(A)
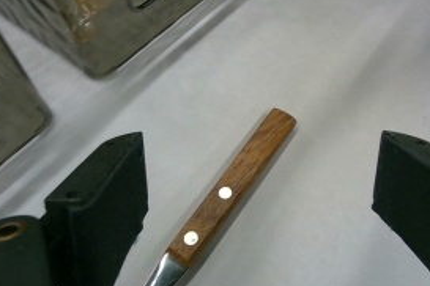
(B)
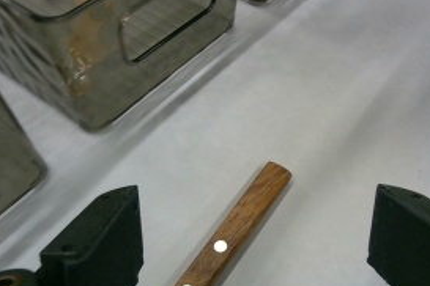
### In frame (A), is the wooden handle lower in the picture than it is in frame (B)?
No.

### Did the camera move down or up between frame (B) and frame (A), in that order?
Down.

